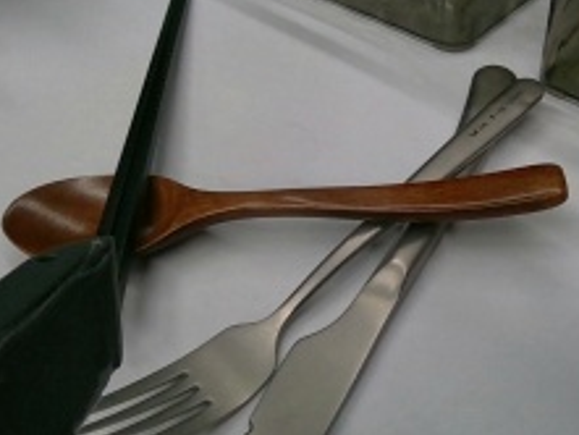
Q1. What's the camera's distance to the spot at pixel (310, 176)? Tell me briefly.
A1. It's 0.207 metres away.

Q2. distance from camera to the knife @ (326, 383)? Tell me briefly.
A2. 0.153 metres.

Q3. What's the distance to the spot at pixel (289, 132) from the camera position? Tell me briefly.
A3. 0.225 metres or so.

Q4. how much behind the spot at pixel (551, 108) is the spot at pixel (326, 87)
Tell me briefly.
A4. 0.033 metres.

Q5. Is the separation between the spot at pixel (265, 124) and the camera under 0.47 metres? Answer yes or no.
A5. yes

